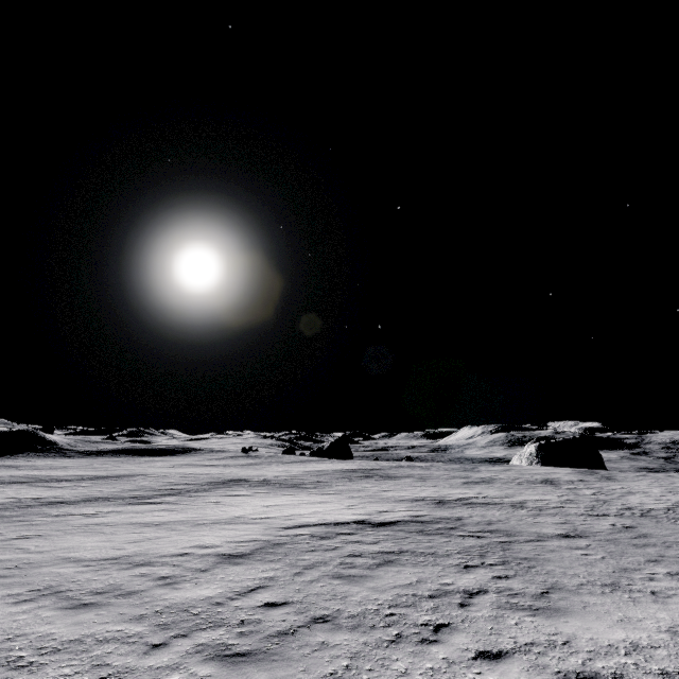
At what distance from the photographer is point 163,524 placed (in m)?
15.3

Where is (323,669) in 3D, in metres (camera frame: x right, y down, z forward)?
(-0.24, 4.75, 4.88)

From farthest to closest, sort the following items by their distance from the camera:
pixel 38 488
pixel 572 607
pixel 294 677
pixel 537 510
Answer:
pixel 38 488 → pixel 537 510 → pixel 572 607 → pixel 294 677

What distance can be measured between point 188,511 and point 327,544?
1063 cm

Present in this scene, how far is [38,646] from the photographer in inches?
212

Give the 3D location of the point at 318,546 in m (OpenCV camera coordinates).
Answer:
(-0.70, 7.01, 11.47)

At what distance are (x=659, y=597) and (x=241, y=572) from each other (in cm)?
987

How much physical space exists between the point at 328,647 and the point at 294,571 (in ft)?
12.9

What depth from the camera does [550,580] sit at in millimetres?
8578

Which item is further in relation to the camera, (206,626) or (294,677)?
(206,626)

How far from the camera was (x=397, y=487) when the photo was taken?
1193 inches

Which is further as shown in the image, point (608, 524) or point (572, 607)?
point (608, 524)

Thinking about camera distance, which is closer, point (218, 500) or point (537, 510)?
point (537, 510)

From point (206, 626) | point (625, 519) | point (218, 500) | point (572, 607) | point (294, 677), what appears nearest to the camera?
point (294, 677)

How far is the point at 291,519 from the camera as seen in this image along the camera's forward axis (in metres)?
16.3

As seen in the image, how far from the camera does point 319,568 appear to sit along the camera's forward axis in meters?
9.32

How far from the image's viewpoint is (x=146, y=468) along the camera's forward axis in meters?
46.9

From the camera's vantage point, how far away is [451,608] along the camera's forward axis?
6945mm

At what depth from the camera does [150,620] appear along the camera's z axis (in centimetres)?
632

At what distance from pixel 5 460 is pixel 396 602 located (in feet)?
246

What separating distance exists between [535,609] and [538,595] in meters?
0.87

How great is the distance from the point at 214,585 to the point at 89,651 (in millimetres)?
3111

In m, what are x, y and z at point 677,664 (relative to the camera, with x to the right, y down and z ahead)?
(5.09, 4.90, 5.11)
